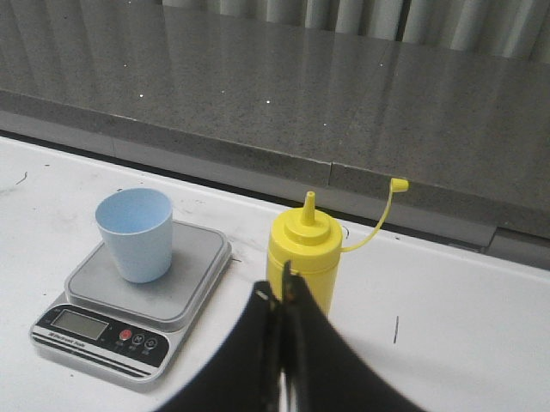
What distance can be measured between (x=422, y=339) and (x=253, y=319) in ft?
1.411

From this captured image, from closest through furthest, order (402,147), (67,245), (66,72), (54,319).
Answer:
(54,319) → (67,245) → (402,147) → (66,72)

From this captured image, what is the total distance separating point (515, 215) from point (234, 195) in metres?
0.383

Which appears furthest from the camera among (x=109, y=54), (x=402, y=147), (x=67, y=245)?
(x=109, y=54)

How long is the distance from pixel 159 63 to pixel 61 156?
0.260 metres

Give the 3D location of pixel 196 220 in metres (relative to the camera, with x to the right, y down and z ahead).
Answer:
(-0.109, 0.034, 0.606)

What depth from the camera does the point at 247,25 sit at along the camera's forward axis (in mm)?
1086

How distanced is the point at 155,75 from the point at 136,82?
0.155 ft

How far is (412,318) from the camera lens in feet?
1.599

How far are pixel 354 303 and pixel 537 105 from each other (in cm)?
54.3

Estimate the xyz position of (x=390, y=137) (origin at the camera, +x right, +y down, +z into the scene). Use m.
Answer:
(0.177, -0.088, 0.636)

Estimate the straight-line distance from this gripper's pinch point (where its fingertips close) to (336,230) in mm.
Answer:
245

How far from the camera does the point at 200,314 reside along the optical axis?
46.9 centimetres

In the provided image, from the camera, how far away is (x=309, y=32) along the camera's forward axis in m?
1.066

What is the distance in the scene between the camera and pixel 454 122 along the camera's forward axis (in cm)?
68.8

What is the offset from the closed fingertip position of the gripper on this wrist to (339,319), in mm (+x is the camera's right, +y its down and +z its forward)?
(72, 108, 363)

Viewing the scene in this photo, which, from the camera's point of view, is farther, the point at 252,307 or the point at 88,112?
the point at 88,112

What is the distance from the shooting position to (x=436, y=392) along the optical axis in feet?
1.366

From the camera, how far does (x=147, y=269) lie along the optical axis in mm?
437

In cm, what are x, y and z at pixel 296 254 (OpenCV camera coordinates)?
(2.0, 4.8, 34.4)

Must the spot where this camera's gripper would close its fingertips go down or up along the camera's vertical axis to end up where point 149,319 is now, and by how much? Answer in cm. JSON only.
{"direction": "down", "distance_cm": 9.1}

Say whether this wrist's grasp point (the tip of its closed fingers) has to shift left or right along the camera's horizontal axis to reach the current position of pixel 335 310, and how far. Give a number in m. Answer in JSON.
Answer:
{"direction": "right", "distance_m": 0.070}

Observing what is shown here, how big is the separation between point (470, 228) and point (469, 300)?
10.4 centimetres

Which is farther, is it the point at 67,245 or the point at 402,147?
the point at 402,147

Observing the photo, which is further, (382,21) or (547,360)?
(382,21)

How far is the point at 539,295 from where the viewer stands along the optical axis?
52.4 centimetres

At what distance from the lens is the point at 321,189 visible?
1.986ft
